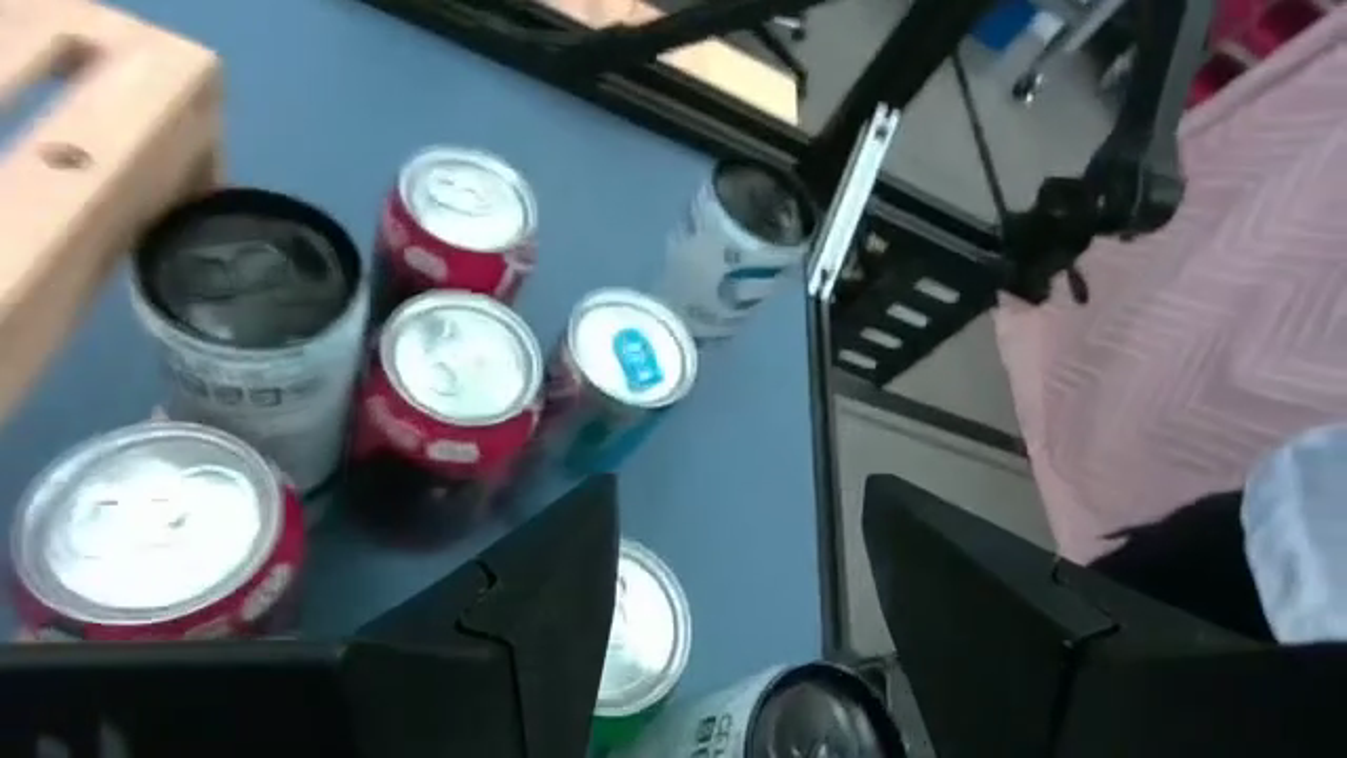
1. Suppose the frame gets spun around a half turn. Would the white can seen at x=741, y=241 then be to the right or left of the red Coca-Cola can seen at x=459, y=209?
left
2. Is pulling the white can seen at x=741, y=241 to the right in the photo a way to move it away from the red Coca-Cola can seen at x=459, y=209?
yes
